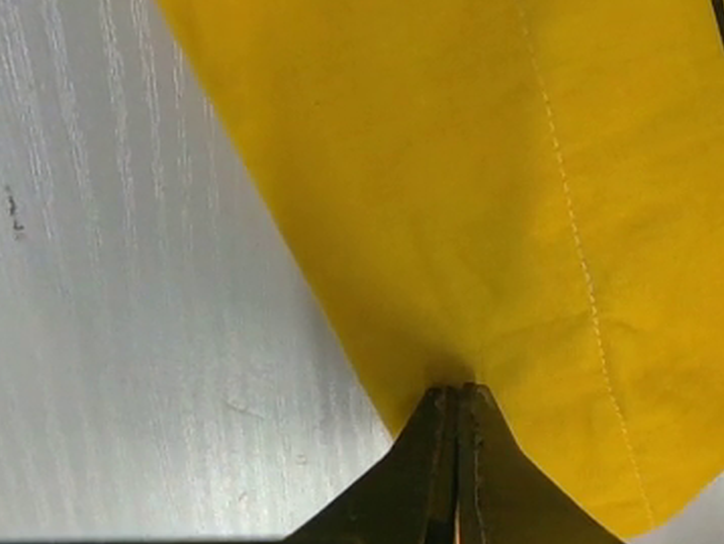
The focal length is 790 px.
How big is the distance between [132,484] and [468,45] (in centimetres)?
9.2

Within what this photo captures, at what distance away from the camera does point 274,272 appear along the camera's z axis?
0.12 metres

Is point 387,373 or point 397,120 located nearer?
point 397,120

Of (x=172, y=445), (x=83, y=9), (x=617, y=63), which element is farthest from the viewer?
(x=172, y=445)

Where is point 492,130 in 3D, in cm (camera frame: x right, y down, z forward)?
(2.0, -2.1, 11.9)

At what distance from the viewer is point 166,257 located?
4.58 inches

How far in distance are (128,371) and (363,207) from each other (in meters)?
0.04

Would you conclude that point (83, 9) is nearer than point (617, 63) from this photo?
Yes

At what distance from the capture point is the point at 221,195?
0.371 ft

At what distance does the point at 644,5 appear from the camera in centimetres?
11.2

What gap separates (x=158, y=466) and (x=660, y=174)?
9.8 cm

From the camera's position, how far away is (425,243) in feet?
0.42

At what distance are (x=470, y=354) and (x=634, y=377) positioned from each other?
0.113 feet

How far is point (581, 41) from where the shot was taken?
0.373 feet

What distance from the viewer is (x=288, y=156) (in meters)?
0.11

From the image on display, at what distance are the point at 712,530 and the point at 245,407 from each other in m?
0.13

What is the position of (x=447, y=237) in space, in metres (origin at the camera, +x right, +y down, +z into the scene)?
(0.014, -0.005, 0.127)

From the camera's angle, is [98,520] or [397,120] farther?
[98,520]

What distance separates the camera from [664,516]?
0.17 metres

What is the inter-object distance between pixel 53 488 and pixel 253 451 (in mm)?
33

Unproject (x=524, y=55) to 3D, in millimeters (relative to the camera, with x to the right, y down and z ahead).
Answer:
(24, -31, 114)

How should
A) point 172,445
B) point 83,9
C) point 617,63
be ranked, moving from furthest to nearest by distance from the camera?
point 172,445
point 617,63
point 83,9

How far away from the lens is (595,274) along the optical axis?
5.30 inches
